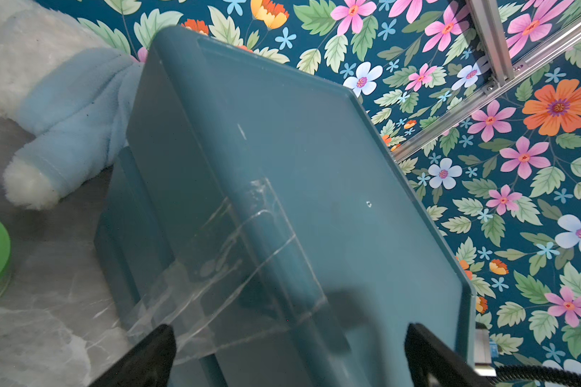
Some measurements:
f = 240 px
- What up/down adjustment of the end effector, in its own frame, centers it on the white plush toy near (45, 75)? (Unit: cm) Leave out the unit. Positive means up.
= 8.6
- how far forward must the claw go to be level with the white plush toy near (45, 75)
(Unit: cm) Leave out the unit.
= 16.1
- Quick check: fingertips to the light blue garment near (76, 108), along the approach axis, how far? (Unit: cm) Leave out the unit.
= 15.9
- Estimate the left/right move needed to align the gripper with the light blue garment near (76, 108). (Unit: cm) Leave out the unit. Positive means right.
= -19.2
- With respect to the gripper, is the white plush toy near (45, 75) located on the left or on the right?
= left
